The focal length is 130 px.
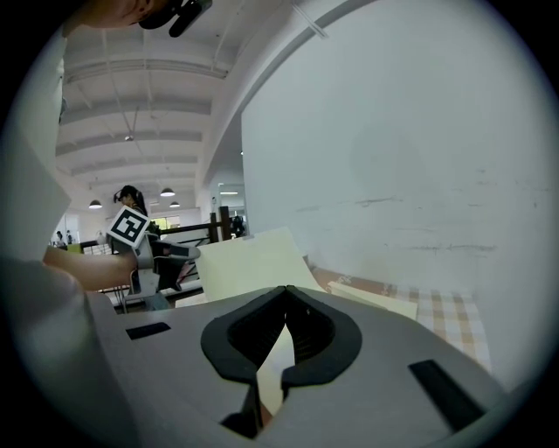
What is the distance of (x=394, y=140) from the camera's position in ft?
0.982

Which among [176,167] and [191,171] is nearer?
[176,167]

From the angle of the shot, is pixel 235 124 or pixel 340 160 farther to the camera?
pixel 235 124

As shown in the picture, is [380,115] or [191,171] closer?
[380,115]

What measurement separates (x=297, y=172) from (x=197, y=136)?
443.3cm

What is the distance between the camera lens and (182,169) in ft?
13.632

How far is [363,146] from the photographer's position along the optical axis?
15.04 inches

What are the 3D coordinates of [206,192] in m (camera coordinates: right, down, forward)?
(-2.651, -1.014, 4.160)

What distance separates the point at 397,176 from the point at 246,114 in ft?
4.422

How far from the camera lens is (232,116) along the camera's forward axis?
46.22 inches

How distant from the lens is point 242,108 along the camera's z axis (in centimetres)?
106.3

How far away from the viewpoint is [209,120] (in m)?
2.466

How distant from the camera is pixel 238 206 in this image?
4968 millimetres

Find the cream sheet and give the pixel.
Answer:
(278, 368)

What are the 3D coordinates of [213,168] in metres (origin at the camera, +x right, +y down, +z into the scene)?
(-1.513, -1.170, 2.573)

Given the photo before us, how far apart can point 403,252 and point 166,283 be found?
638 mm

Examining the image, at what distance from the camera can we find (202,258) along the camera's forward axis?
0.273 m

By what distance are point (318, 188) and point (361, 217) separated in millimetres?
221
